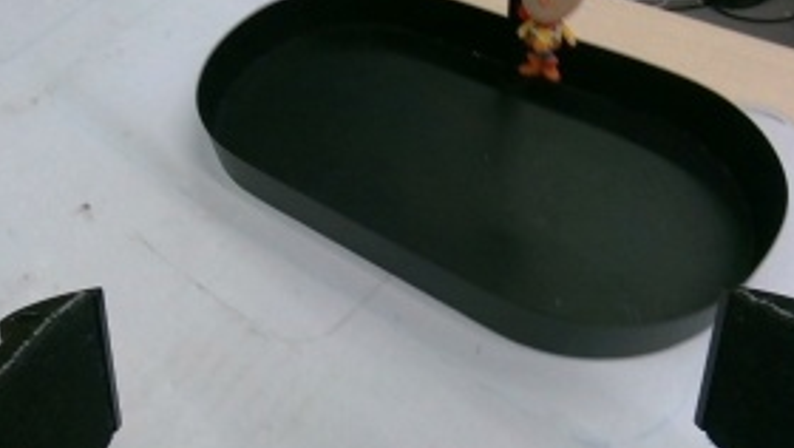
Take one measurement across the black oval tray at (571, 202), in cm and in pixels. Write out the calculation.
Actual size ≈ 29.4 cm
Opposite edges: (240, 29), (742, 280)
Apparent size = sqrt((742 - 240)^2 + (280 - 29)^2) = 561 px
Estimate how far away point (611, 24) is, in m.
0.388
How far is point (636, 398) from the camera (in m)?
0.242
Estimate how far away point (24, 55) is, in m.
0.434
